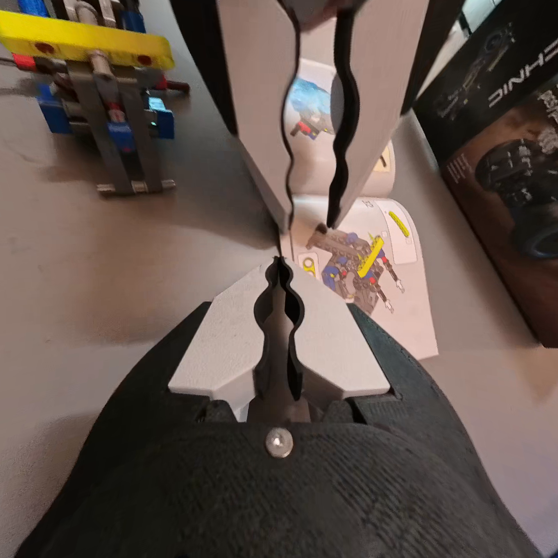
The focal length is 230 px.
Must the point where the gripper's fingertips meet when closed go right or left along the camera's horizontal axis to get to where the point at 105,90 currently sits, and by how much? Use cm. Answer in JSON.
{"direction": "left", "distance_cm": 7.3}

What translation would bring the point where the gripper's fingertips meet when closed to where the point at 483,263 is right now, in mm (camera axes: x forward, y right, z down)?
(63, 189, 0)

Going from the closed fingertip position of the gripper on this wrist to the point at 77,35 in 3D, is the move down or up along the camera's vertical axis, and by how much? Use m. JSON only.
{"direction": "up", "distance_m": 0.074}

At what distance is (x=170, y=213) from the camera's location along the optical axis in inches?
5.63

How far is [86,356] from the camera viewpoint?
114mm

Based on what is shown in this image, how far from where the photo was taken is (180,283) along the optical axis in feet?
0.443

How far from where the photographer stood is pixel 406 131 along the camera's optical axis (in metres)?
0.229

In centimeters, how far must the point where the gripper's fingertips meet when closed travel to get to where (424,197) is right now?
15.9

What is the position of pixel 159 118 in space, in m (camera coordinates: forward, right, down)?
(0.128, -0.065, -0.088)

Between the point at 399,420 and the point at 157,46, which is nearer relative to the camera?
the point at 399,420

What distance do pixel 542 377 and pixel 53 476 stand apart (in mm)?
341

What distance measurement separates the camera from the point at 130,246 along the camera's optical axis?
132 millimetres

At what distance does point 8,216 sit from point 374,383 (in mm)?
182

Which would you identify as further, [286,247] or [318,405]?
[286,247]

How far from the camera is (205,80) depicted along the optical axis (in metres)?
0.086

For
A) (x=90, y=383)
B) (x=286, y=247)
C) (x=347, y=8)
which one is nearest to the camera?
(x=347, y=8)

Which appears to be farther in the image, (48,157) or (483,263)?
(483,263)

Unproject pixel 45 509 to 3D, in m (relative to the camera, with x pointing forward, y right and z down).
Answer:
(0.098, -0.098, 0.096)

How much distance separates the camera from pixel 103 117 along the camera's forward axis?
0.104 metres

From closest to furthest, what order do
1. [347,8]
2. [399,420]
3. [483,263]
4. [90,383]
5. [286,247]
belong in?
[399,420]
[347,8]
[90,383]
[286,247]
[483,263]

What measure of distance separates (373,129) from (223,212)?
0.095 m

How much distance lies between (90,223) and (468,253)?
0.949 ft

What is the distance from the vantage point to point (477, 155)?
19.7 centimetres

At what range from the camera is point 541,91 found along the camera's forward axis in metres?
0.157

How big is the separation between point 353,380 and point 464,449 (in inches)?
1.04

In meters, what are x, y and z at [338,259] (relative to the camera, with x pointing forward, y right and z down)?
(0.166, 0.042, -0.014)

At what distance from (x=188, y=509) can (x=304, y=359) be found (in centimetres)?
4.2
